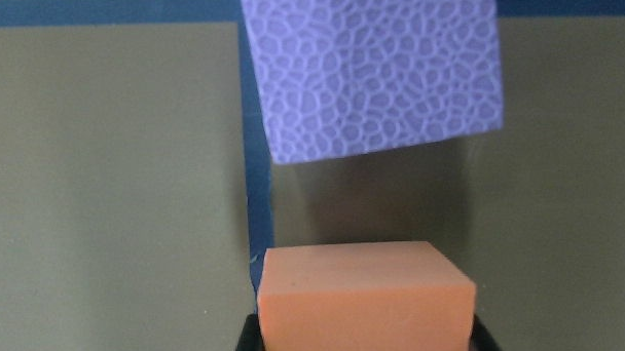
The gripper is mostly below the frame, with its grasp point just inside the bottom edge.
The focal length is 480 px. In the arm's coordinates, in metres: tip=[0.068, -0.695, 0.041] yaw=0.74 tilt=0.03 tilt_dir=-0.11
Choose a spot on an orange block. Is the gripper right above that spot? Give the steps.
Orange block: pixel (366, 323)
Spot straight below the gripper: (362, 336)
Offset right in the picture ~ 0.000 m
Offset up in the picture ~ 0.015 m
Picture right, in the arm's axes = (cos(yaw), sin(yaw)) = (cos(0.74), sin(0.74)) = (0.738, 0.674)
Picture up, in the arm's axes = (-sin(yaw), cos(yaw)) = (-0.674, 0.738)
Move = offset right * picture right + offset up * picture up = 0.000 * (0.738, 0.674) + 0.015 * (-0.674, 0.738) = (-0.010, 0.011) m
Target = tip + move = (0.068, -0.695) + (-0.010, 0.011) = (0.058, -0.684) m
Length of the move = sqrt((-0.010)**2 + 0.011**2) = 0.015 m
Lined up (within 0.02 m)? 0.015 < 0.02, so yes
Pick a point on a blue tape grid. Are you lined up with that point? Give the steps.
Blue tape grid: pixel (517, 1)
Spot straight below the gripper: (362, 336)
Offset right in the picture ~ 0.059 m
Offset up in the picture ~ 0.110 m
Picture right, in the arm's axes = (cos(yaw), sin(yaw)) = (cos(0.74), sin(0.74)) = (0.738, 0.674)
Picture up, in the arm's axes = (-sin(yaw), cos(yaw)) = (-0.674, 0.738)
Move = offset right * picture right + offset up * picture up = 0.059 * (0.738, 0.674) + 0.110 * (-0.674, 0.738) = (-0.031, 0.121) m
Target = tip + move = (0.068, -0.695) + (-0.031, 0.121) = (0.037, -0.574) m
Length of the move = sqrt((-0.031)**2 + 0.121**2) = 0.125 m
Lined up (within 0.02 m)? 0.125 >= 0.02, so no
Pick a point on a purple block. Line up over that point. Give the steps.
Purple block: pixel (373, 63)
Spot straight below the gripper: (362, 336)
Offset right in the picture ~ 0.001 m
Offset up in the picture ~ 0.084 m
Picture right, in the arm's axes = (cos(yaw), sin(yaw)) = (cos(0.74), sin(0.74)) = (0.738, 0.674)
Picture up, in the arm's axes = (-sin(yaw), cos(yaw)) = (-0.674, 0.738)
Move = offset right * picture right + offset up * picture up = 0.001 * (0.738, 0.674) + 0.084 * (-0.674, 0.738) = (-0.056, 0.063) m
Target = tip + move = (0.068, -0.695) + (-0.056, 0.063) = (0.012, -0.632) m
Length of the move = sqrt((-0.056)**2 + 0.063**2) = 0.084 m
Lined up already (within 0.02 m)? 0.084 >= 0.02, so no
